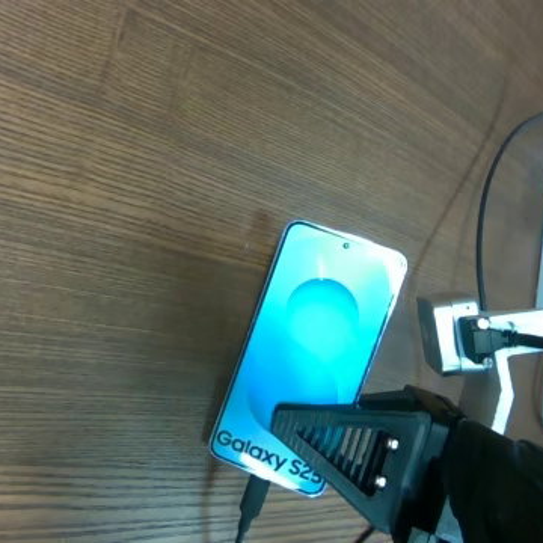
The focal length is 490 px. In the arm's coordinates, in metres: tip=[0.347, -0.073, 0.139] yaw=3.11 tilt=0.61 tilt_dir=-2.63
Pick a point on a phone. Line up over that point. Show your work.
Phone: pixel (329, 294)
Spot straight below the gripper: (39, 299)
Gap right in the picture ≈ 0.152 m
Gap up in the picture ≈ -0.006 m
Picture right, in the arm's axes = (cos(yaw), sin(yaw)) = (cos(3.11), sin(3.11)) = (-1.000, 0.032)
Picture up, in the arm's axes = (-sin(yaw), cos(yaw)) = (-0.032, -1.000)
Move = gap right * picture right + gap up * picture up = 0.152 * (-1.000, 0.032) + (-0.006) * (-0.032, -1.000) = (-0.152, 0.011) m
Target = tip + move = (0.347, -0.073) + (-0.152, 0.011) = (0.195, -0.062) m
Distance to move = sqrt((-0.152)^2 + 0.011^2) = 0.152 m
Lined up before moving (within 0.02 m)? 0.152 >= 0.02, so no
